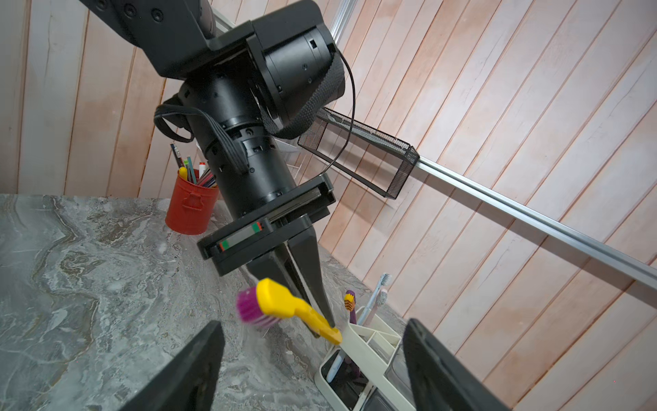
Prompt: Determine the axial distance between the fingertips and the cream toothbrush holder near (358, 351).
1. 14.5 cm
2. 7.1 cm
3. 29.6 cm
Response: 1. 14.5 cm

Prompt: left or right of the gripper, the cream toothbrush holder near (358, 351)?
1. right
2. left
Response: 1. right

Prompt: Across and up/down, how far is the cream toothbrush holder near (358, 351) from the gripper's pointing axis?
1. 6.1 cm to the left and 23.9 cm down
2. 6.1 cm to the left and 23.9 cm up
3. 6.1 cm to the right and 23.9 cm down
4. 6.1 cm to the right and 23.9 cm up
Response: 3. 6.1 cm to the right and 23.9 cm down

